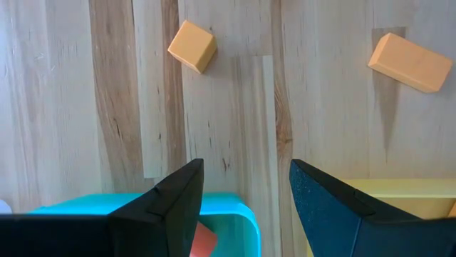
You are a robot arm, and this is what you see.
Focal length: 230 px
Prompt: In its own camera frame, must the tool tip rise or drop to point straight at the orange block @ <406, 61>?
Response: Up in the wrist-cam view.

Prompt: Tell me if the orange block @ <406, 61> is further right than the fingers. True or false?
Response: True.

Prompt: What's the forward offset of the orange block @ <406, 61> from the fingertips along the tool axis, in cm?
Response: 11.6cm in the pointing direction.

